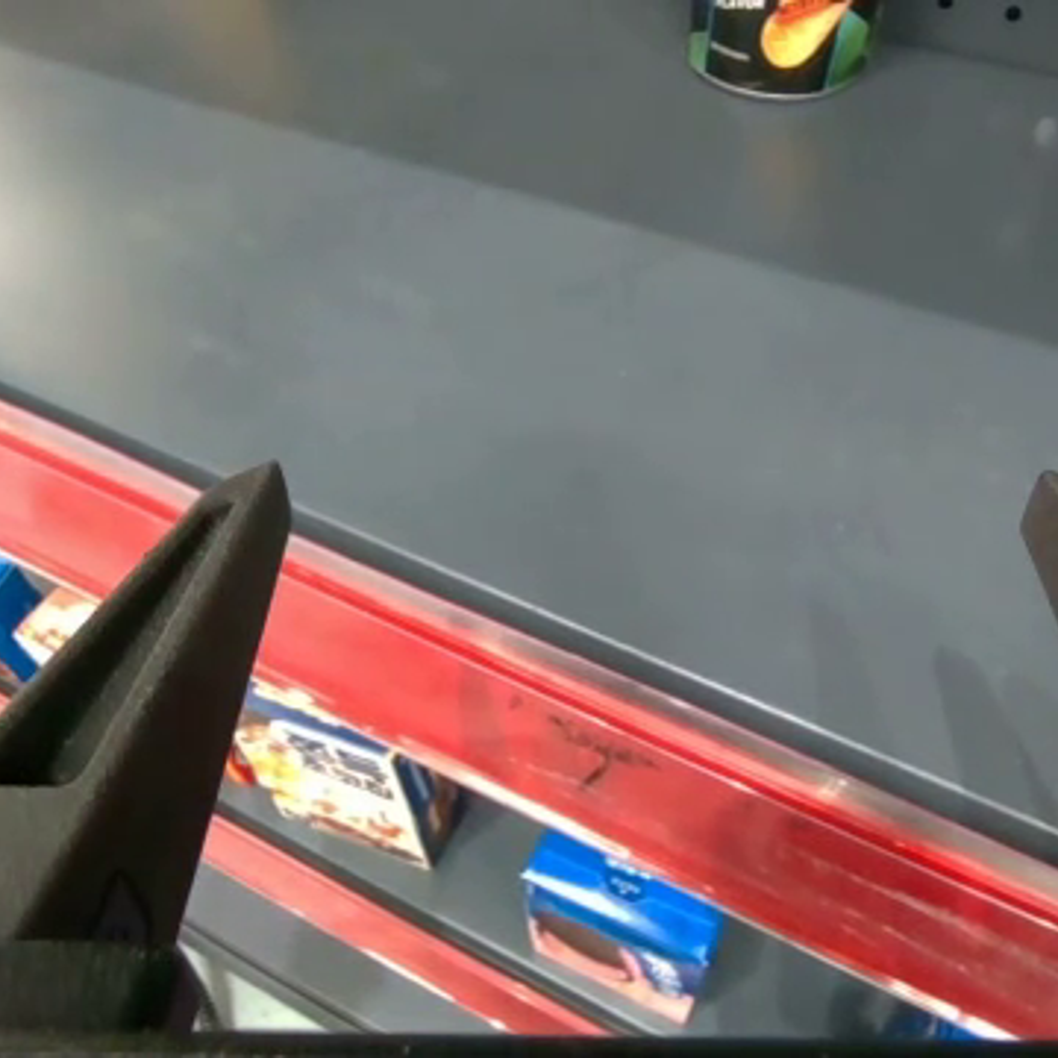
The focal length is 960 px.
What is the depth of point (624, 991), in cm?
43.8
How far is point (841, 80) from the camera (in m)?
0.312
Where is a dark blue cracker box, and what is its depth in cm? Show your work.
Position in the image: (621, 927)
Edge pixels: (524, 878), (705, 969)
Span in the image = sqrt((705 - 524)^2 + (969 - 878)^2) = 203 px
Actual span ≈ 8.1 cm
Distance from the camera = focal length * actual span / span in the image = 960 * 8.1 / 203 = 38.3 cm
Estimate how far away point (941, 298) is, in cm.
24.3
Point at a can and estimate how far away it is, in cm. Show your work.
Position in the image: (780, 48)
Edge pixels: (692, 49), (868, 49)
Span in the image = 868 - 692 = 176 px
Actual span ≈ 5.7 cm
Distance from the camera = focal length * actual span / span in the image = 960 * 5.7 / 176 = 31.1 cm
